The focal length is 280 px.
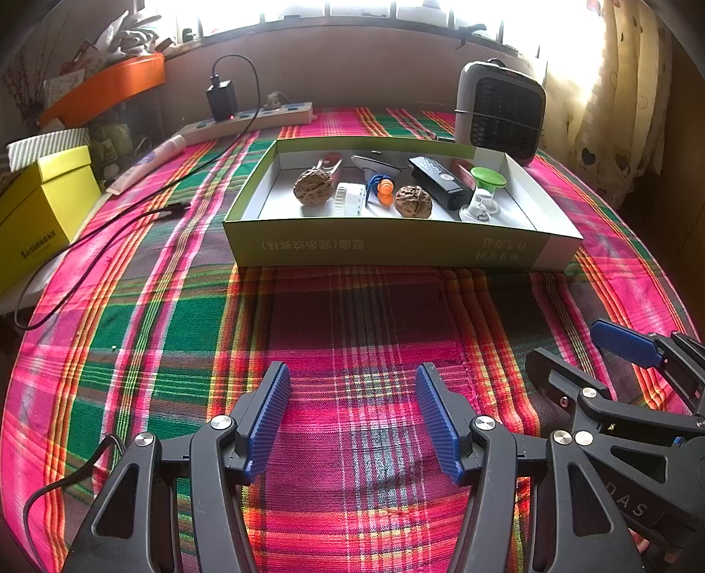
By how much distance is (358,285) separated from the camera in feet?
0.52

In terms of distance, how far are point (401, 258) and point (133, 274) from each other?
0.20 metres

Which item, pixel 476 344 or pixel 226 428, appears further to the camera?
pixel 476 344

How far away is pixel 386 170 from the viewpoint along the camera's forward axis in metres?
0.22

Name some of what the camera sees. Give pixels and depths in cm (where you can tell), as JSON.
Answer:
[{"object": "shallow green-and-white box", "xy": [389, 251], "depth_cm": 15.9}, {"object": "orange bin", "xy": [105, 89]}, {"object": "grey fan heater", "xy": [501, 111], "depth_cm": 24.7}, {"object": "power strip", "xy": [281, 118], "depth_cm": 37.9}, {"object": "green-topped sand timer", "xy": [483, 193], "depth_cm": 18.3}, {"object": "black remote", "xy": [436, 181], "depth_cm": 20.5}]

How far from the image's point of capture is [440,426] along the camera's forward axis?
7.9 centimetres

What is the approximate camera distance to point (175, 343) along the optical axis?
0.13 metres

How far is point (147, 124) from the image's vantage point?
0.38m

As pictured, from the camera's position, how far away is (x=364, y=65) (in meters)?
0.45

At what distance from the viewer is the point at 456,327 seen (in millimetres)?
141

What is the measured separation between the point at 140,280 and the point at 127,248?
2.39 inches

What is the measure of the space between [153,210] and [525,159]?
0.45m

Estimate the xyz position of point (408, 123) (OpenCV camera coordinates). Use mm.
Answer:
(95, -277, 407)

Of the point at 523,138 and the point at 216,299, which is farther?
the point at 523,138

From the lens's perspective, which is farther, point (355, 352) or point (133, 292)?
point (133, 292)

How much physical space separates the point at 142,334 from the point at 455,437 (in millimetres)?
176

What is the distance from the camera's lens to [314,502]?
0.280 ft

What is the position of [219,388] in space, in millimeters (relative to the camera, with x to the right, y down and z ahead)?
(-65, 49, 117)
